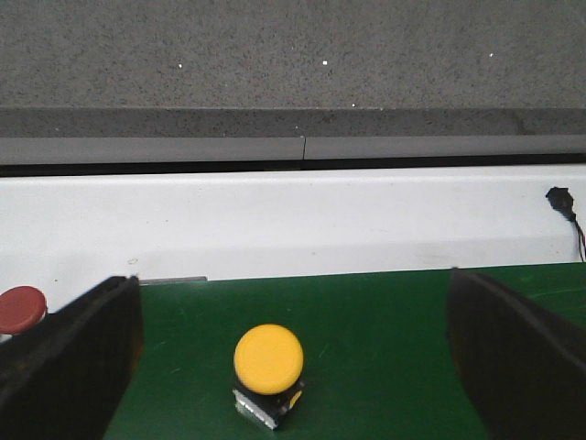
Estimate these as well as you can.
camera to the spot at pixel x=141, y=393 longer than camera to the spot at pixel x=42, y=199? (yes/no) no
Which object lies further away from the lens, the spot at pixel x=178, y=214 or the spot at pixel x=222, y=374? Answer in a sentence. It would be the spot at pixel x=178, y=214.
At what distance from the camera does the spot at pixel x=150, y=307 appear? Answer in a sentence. It's 33.9 cm away.
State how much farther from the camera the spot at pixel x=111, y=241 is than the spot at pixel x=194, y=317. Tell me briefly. Just about 11.7 cm.
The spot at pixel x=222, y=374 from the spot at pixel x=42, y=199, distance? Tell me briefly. approx 30.3 cm
